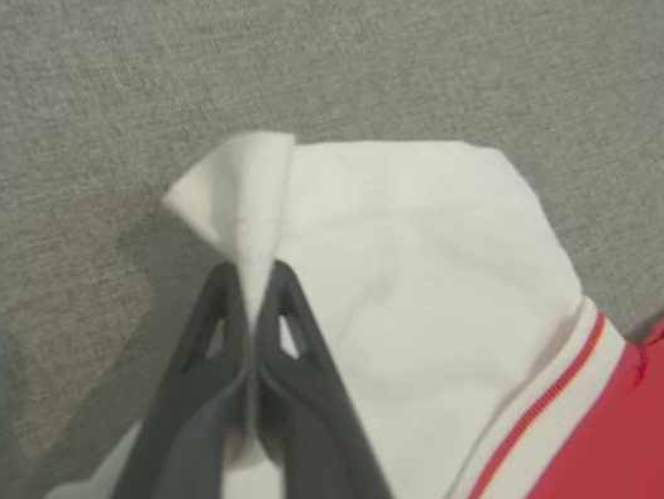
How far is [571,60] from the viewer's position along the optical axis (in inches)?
8.37

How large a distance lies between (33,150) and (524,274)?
12.1 centimetres

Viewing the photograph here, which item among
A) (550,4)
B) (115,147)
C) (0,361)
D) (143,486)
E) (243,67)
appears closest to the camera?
(143,486)

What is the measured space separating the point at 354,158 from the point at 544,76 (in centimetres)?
9.0

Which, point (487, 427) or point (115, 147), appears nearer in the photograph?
point (115, 147)

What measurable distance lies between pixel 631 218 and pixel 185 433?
0.176m

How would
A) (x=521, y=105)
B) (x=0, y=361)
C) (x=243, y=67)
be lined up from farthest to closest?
(x=521, y=105) → (x=243, y=67) → (x=0, y=361)

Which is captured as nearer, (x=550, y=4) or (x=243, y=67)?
(x=243, y=67)

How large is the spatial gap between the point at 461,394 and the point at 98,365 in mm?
86

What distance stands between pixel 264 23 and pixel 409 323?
0.270ft

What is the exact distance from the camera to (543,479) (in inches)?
6.28

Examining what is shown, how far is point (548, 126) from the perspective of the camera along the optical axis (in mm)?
197

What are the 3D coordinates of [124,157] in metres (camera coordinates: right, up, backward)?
(-0.044, 0.020, -0.126)

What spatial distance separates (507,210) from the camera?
16.5 centimetres

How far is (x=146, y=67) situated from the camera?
0.443 feet

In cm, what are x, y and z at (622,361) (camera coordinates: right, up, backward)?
(7.9, -3.1, -18.2)

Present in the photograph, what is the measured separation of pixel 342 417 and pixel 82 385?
61 millimetres

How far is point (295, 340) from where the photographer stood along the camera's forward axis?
0.090m

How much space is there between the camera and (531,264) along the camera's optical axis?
167 millimetres

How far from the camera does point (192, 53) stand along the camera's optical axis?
14.2 centimetres

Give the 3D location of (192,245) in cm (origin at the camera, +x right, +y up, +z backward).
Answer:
(-2.9, 0.1, -12.9)

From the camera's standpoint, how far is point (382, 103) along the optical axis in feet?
0.546
